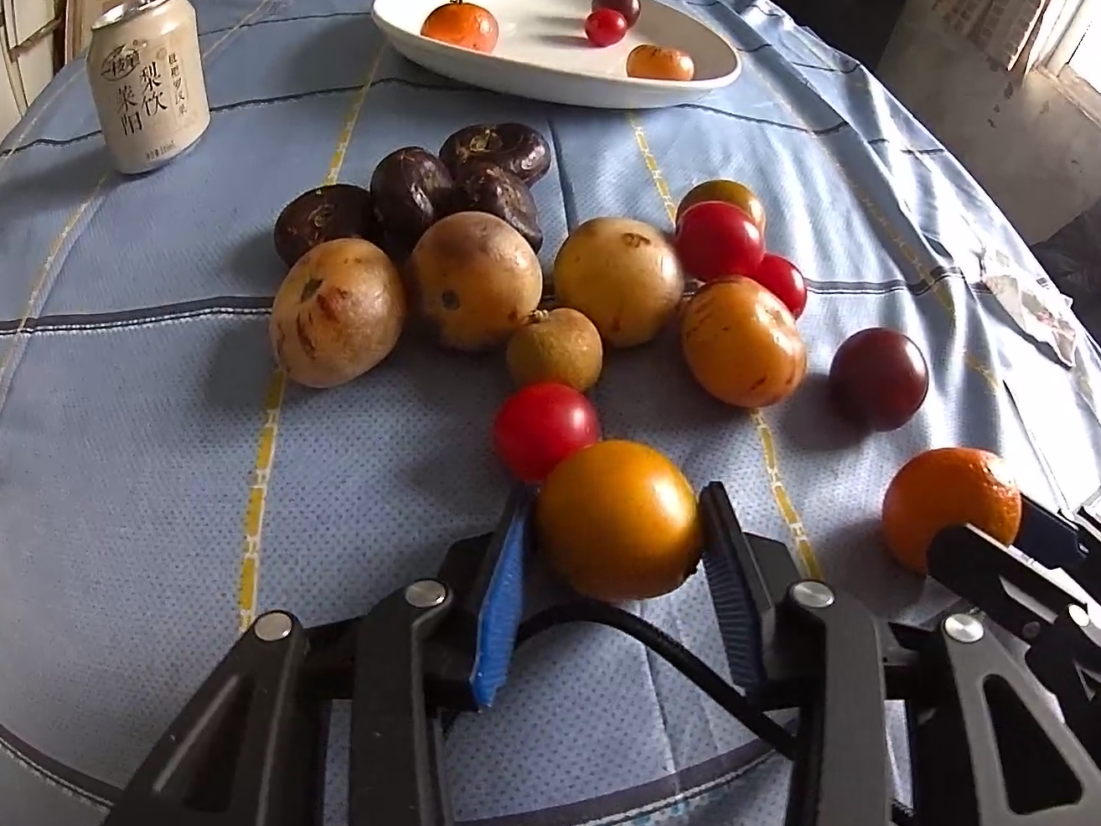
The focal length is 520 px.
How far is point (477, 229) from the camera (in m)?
0.138
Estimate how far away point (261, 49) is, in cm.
25.5
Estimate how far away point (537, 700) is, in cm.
9.9
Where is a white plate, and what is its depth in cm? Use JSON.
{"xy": [571, 74], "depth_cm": 22.1}
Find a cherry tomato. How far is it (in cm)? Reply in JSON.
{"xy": [547, 421], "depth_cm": 13.0}
